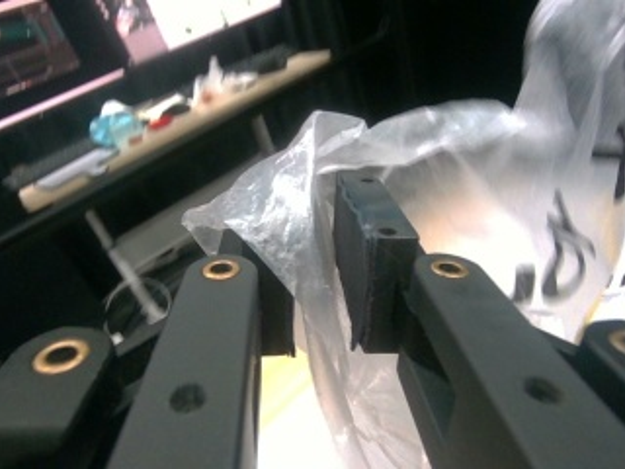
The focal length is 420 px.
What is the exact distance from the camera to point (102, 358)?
5.9cm

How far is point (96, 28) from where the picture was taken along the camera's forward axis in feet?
4.18

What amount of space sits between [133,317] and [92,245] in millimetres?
360

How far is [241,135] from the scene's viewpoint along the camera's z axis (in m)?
1.72

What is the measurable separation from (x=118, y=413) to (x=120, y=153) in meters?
1.14

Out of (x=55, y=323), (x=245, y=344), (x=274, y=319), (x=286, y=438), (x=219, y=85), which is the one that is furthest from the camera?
(x=55, y=323)

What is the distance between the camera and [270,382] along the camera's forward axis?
1.434 feet

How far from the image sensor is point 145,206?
1.54m

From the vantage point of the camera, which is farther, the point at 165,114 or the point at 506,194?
the point at 165,114

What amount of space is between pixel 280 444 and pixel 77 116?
4.330 feet

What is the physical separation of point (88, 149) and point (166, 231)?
500 mm

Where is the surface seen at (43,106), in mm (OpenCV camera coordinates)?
(-808, -385, 1217)

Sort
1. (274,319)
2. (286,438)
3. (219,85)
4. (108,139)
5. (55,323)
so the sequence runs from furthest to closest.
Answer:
1. (55,323)
2. (219,85)
3. (108,139)
4. (286,438)
5. (274,319)

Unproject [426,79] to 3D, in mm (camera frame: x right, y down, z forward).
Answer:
(354, -484, 1337)

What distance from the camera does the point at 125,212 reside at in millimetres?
1501

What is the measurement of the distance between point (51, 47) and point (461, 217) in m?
1.46

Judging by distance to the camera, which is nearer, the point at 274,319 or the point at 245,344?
the point at 245,344

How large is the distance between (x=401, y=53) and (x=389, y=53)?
0.05 m

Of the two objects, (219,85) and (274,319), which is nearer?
(274,319)

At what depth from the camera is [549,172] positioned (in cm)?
16.8

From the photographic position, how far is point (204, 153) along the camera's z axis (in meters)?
1.65

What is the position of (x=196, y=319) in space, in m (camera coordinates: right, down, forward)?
(-0.018, 0.013, 0.065)

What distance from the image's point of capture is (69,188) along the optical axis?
3.111ft
